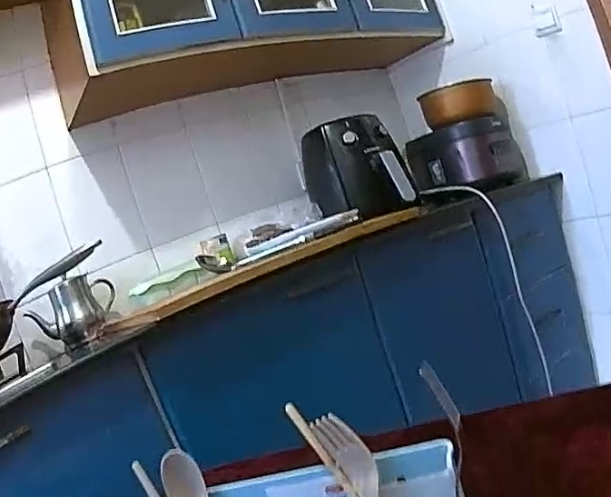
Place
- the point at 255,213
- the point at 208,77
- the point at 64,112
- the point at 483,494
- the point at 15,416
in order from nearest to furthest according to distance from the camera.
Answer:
the point at 483,494 < the point at 15,416 < the point at 64,112 < the point at 208,77 < the point at 255,213

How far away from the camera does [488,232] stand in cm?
133.1

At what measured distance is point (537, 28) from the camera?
1.434 meters

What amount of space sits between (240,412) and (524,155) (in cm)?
117.0

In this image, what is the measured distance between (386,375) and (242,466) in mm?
528

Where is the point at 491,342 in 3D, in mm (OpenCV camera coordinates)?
(452, 223, 1290)

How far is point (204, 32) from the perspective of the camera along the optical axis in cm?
122.8

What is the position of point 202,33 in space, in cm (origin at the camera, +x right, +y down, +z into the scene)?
(-25.3, -51.2, 122.6)

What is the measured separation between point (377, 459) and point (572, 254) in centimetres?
144.9

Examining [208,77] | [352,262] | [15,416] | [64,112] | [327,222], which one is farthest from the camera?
[208,77]

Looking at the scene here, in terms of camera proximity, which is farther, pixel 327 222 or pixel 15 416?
pixel 327 222

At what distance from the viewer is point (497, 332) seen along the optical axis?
1308 mm

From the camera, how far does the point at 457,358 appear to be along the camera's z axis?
3.995 ft

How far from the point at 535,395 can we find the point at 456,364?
1.080 ft

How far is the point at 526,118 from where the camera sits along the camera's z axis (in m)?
1.558

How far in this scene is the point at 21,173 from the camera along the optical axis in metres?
1.268

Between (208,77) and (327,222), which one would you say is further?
(208,77)

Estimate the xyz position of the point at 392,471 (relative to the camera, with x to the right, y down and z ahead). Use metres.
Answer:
(0.049, 0.127, 0.298)

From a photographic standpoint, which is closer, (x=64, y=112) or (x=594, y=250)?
(x=64, y=112)

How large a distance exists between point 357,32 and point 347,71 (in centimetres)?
35.5

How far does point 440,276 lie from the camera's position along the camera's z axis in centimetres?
122.8

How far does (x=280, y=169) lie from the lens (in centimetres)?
164.1

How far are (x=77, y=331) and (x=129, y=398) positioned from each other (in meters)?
0.437
